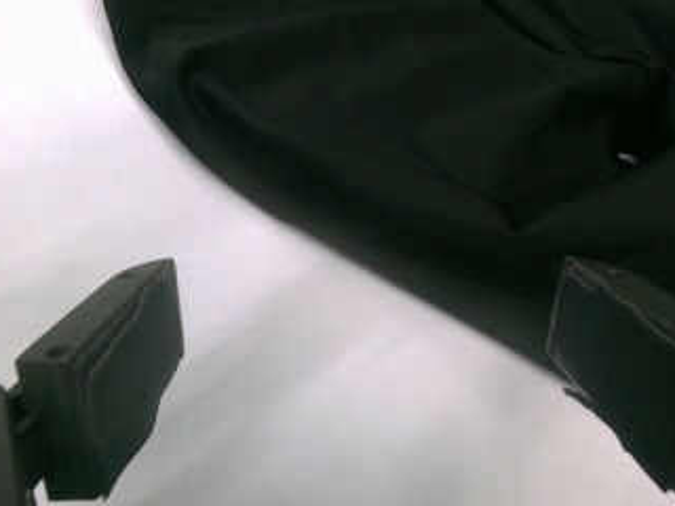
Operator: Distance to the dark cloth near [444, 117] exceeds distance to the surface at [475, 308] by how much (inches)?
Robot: Around 1.3in, I think.
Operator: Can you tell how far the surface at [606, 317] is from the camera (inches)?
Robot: About 3.1in.
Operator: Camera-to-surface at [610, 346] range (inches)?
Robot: It's 3.1in away.
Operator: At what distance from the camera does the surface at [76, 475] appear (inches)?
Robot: About 2.5in.
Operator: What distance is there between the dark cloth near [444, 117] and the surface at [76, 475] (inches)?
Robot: Close to 7.0in.
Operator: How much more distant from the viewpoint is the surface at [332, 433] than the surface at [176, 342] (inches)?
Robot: I'd say 1.5in.
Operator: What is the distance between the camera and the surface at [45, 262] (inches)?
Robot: I'd say 5.2in.
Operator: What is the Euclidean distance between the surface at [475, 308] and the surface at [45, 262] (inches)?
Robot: 5.5in
